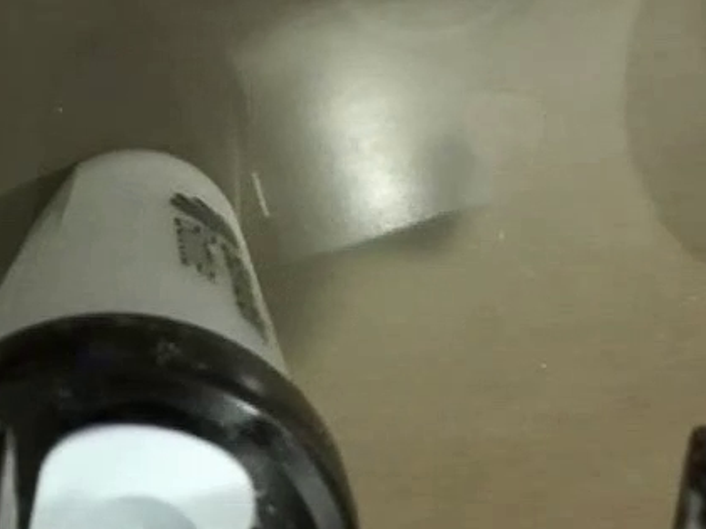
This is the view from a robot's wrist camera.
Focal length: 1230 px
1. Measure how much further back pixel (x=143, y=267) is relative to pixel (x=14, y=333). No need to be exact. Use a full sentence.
Pixel (x=143, y=267) sits deeper in the scene than pixel (x=14, y=333), by 0.04 m.
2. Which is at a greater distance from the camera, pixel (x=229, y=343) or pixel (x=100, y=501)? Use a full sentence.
Out of pixel (x=229, y=343) and pixel (x=100, y=501), the one further from the camera is pixel (x=229, y=343).
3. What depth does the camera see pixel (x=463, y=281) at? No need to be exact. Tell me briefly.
The camera depth at pixel (x=463, y=281) is 0.43 m.
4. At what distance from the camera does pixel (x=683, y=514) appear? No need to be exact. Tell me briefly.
In camera coordinates, pixel (x=683, y=514) has a depth of 0.17 m.
